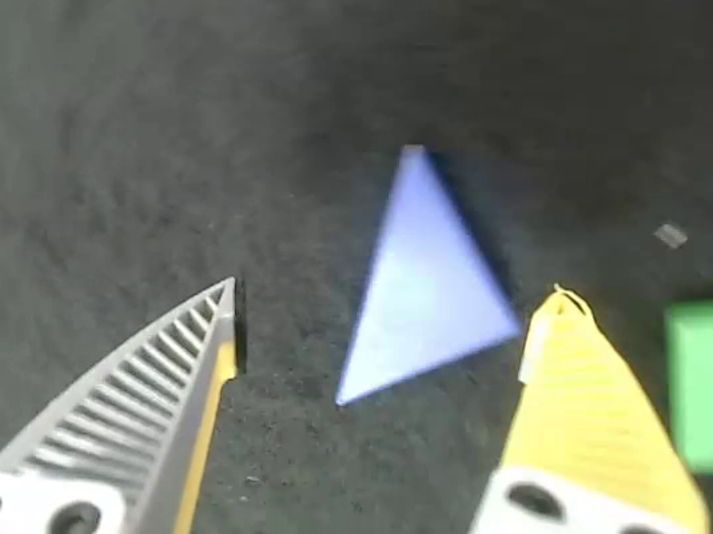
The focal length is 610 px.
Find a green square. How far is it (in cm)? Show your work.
Location: (696, 386)
Endpoints: (689, 303), (689, 469)
Size in the image = 469 - 303 = 166 px
Actual size ~ 3.5 cm
Depth = focal length * actual size / size in the image = 610 * 3.5 / 166 = 12.9 cm
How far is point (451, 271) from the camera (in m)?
0.139
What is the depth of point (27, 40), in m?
0.156
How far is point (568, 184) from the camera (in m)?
0.129
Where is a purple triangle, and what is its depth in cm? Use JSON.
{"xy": [429, 279], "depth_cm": 14.1}
